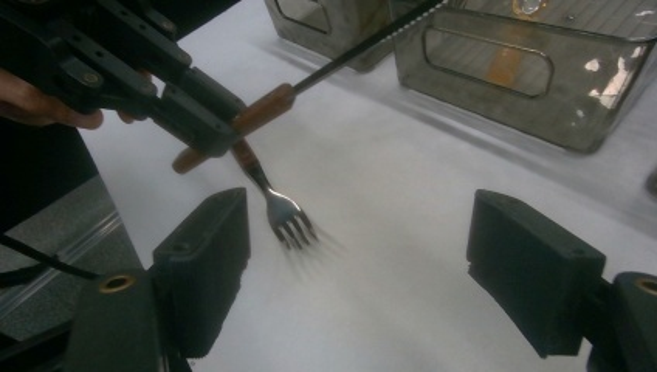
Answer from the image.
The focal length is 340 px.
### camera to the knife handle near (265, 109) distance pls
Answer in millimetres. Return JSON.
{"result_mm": 164}

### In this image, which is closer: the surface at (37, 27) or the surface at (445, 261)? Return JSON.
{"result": "surface at (37, 27)"}

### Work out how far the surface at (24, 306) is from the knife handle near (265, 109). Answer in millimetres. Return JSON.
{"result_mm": 1470}

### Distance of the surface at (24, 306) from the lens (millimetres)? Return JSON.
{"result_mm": 1140}

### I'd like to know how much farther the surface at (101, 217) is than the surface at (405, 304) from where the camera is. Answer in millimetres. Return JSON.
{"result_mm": 1108}

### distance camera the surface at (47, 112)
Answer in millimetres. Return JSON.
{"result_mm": 160}

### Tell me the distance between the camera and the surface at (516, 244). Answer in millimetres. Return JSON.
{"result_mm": 79}

